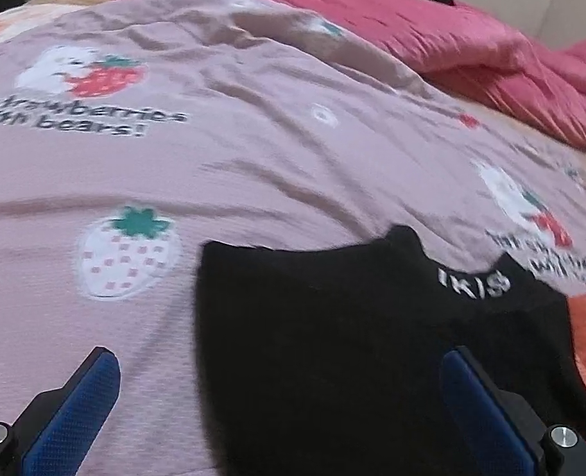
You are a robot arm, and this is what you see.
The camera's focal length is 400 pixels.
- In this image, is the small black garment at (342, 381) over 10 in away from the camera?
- no
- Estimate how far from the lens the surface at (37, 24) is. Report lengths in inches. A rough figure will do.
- 19 in
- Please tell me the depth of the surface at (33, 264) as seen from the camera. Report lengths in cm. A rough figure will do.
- 19 cm
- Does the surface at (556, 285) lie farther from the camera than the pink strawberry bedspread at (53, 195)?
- yes
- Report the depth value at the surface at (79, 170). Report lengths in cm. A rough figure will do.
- 26 cm
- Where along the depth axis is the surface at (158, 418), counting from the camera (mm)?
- 162 mm
